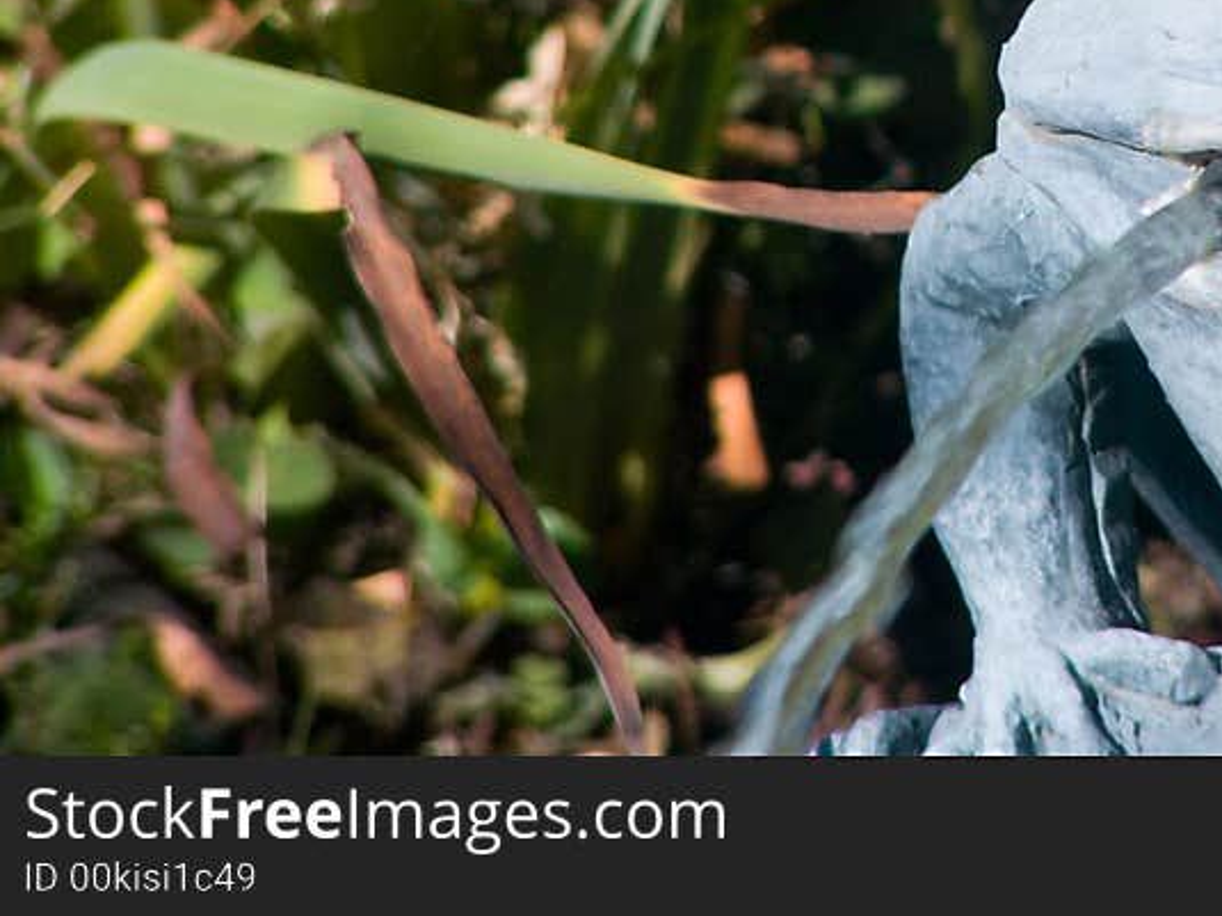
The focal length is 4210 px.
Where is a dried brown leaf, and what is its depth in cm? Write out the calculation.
Position in the image: (464, 419)
Endpoints: (318, 145), (642, 748)
Size in pixels = √((642 − 318)² + (748 − 145)²) = 685 px
True size ≈ 12.3 cm
Depth = focal length × true size / size in pixels = 4210 × 12.3 / 685 = 75.6 cm
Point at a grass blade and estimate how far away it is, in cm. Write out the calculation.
Position in the image: (414, 138)
Endpoints: (65, 76), (907, 220)
Size in pixels = √((907 − 65)² + (220 − 76)²) = 854 px
True size ≈ 16.2 cm
Depth = focal length × true size / size in pixels = 4210 × 16.2 / 854 = 79.9 cm
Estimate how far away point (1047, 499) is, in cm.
72.6
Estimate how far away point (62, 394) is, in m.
1.004
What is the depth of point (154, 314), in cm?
100.9
